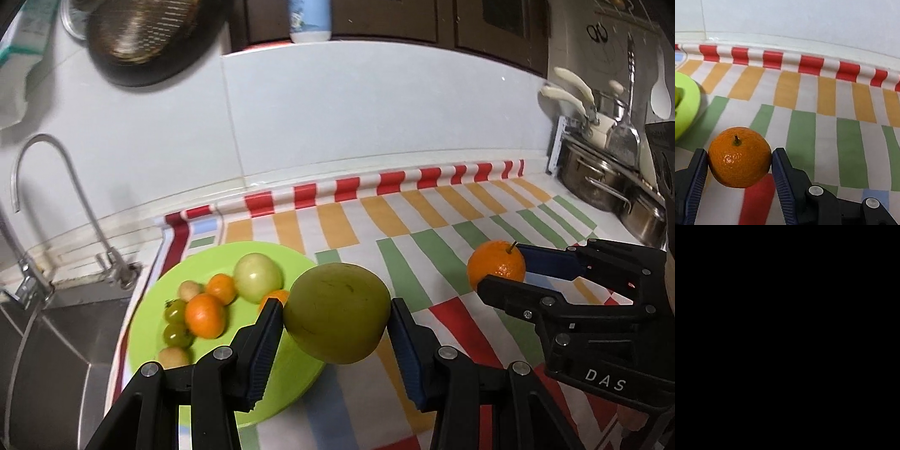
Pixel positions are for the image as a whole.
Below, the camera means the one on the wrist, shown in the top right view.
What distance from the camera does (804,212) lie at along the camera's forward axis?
0.07 metres

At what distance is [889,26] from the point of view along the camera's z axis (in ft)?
1.04

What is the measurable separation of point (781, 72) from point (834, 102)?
12.2 cm

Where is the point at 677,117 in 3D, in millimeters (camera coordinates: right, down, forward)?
(-152, 8, 246)

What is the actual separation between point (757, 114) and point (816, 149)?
0.330 feet

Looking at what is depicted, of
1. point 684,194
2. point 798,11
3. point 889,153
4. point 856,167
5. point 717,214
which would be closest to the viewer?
point 684,194

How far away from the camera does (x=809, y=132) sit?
0.887 feet

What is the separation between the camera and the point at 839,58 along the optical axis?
0.36 meters

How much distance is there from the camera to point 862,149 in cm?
25.6

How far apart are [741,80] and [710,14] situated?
0.520 feet

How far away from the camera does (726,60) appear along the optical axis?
0.39m

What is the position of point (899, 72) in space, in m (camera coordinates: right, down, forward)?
(0.236, -0.075, 0.354)

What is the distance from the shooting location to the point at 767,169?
0.12 meters

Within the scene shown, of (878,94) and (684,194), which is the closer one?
(684,194)

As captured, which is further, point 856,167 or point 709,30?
point 709,30

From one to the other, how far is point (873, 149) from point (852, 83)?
15.8cm

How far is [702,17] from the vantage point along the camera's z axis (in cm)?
34.9

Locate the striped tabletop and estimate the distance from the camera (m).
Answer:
(848, 135), 0.272 m
